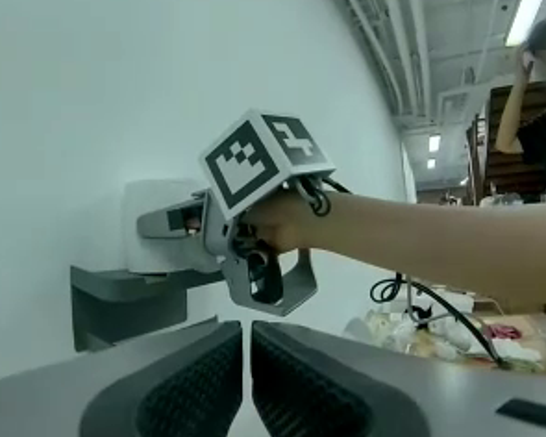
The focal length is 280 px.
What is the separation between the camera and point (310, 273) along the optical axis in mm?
277

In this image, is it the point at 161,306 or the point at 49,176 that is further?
the point at 161,306

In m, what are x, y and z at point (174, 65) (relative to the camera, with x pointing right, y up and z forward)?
(-0.147, 0.232, 0.369)

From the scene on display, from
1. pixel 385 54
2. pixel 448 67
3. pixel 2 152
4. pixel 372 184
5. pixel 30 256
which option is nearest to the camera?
pixel 2 152

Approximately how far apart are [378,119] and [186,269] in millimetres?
2271

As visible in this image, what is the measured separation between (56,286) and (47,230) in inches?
2.25

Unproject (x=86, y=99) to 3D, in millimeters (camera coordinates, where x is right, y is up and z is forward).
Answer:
(-208, 130, 253)

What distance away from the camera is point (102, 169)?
27.8 centimetres

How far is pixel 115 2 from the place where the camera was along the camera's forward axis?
26.7 cm

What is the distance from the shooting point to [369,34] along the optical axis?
5.742ft

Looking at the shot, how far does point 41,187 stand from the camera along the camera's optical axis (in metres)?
0.219

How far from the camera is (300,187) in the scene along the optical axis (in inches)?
8.32

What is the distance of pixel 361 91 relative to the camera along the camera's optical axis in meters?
1.667

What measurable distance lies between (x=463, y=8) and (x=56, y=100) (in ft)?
9.822

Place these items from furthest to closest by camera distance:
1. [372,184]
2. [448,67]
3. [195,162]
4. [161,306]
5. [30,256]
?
[448,67], [372,184], [195,162], [161,306], [30,256]

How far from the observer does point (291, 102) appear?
2.396ft

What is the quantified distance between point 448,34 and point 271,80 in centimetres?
270.4

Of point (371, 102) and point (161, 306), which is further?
point (371, 102)

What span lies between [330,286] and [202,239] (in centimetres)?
74.9

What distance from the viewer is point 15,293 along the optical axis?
0.197m

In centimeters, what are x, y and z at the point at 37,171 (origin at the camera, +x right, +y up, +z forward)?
(-22.7, 4.0, 21.5)

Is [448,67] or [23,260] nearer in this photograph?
[23,260]

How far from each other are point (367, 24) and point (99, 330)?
218.4 cm
